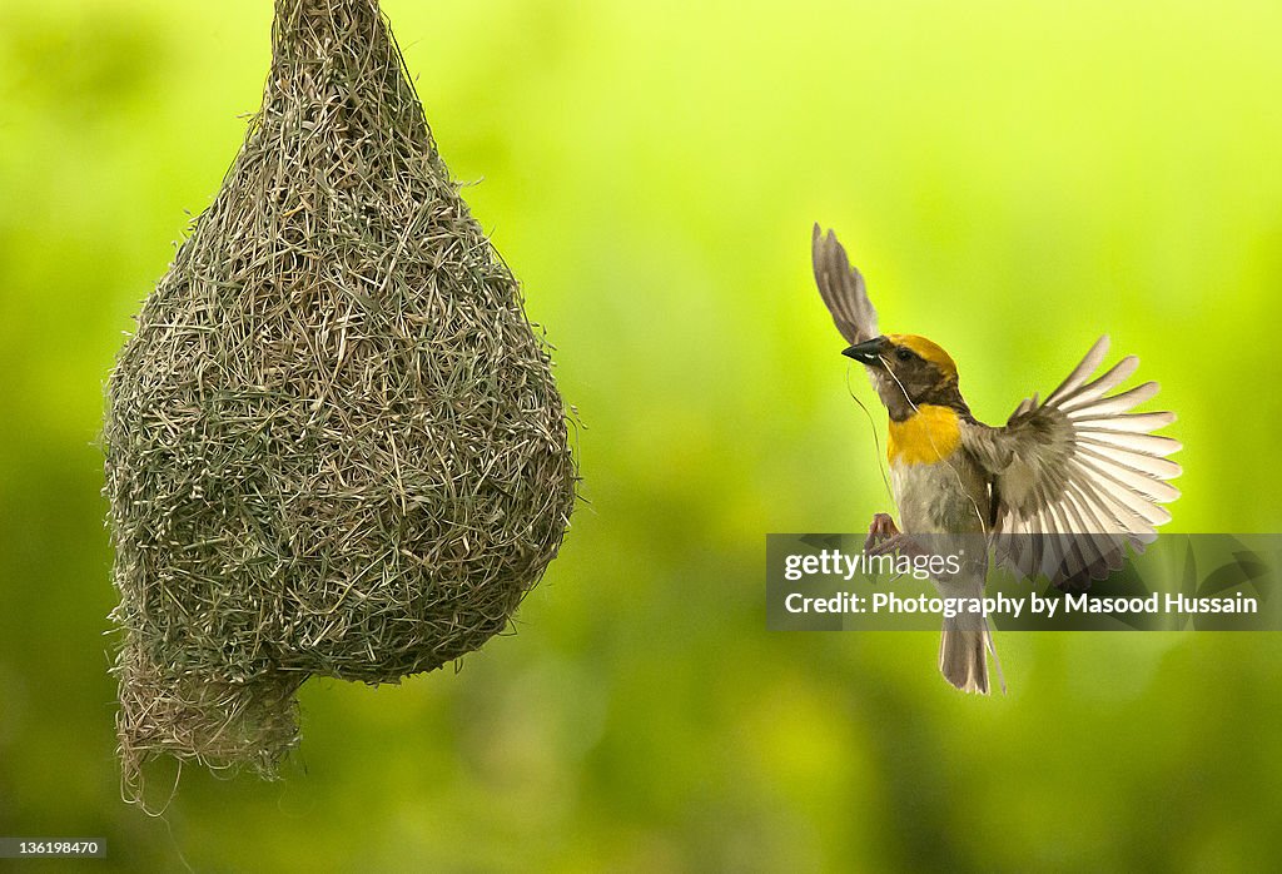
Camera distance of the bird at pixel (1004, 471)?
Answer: 57.0 centimeters.
